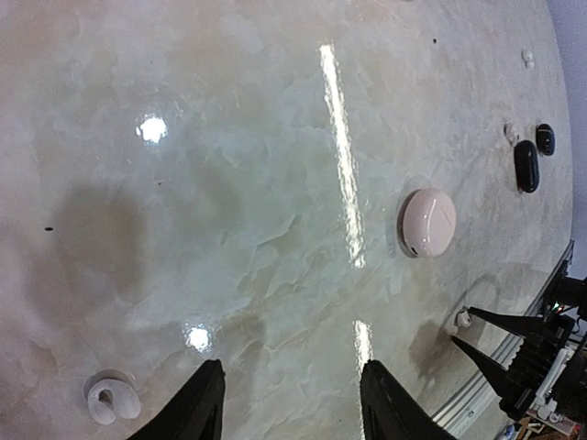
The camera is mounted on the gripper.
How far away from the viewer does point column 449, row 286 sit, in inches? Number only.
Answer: 9.9
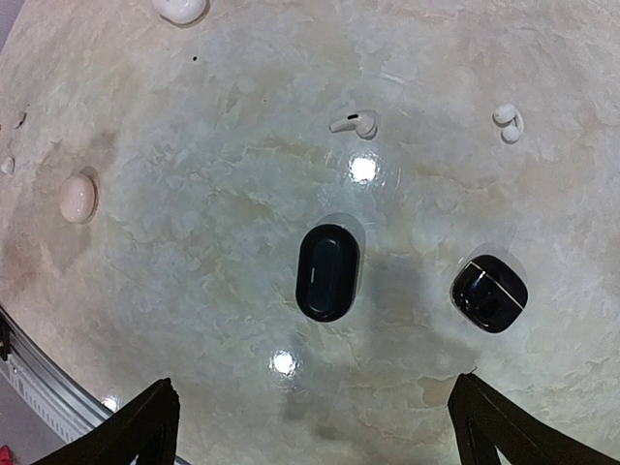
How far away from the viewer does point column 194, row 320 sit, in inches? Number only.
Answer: 10.2
